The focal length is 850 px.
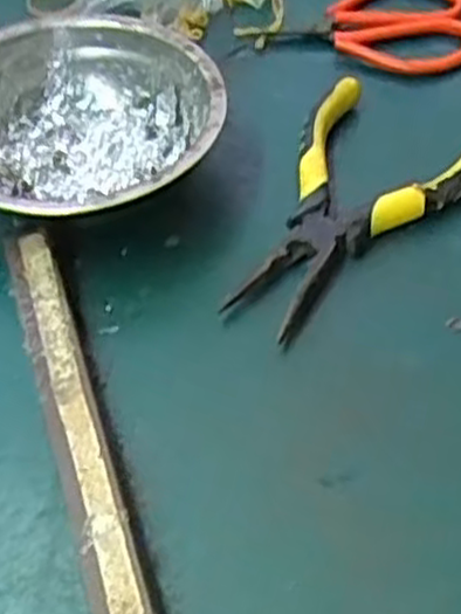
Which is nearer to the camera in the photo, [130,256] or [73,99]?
[130,256]

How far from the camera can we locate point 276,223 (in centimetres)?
37.8

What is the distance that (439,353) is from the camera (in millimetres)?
343

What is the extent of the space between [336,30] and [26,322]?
23.3 cm

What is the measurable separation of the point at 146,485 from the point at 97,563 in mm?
41

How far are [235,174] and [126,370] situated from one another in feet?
0.382

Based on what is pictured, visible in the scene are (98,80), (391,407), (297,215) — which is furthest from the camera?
(98,80)

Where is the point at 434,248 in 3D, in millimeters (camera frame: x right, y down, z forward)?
(91, -26, 375)

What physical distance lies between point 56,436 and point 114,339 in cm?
5.7

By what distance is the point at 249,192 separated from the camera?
0.398 meters

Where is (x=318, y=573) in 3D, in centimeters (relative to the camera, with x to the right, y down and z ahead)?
(3.0, 9.2, 28.3)

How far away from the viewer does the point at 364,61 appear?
1.454ft

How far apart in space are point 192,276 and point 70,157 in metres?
0.078

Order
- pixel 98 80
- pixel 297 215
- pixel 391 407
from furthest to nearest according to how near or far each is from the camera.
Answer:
pixel 98 80, pixel 297 215, pixel 391 407

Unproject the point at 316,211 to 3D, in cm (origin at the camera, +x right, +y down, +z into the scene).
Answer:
(3.8, -4.1, 37.3)

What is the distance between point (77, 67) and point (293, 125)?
106 millimetres

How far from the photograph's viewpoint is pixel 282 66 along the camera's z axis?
460 mm

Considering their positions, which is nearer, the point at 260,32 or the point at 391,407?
the point at 391,407

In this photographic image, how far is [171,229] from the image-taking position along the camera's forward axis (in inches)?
15.23

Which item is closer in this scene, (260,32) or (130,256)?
(130,256)

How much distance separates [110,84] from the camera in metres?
0.426

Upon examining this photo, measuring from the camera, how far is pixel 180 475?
30.9 centimetres

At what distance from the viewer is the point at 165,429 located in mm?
322
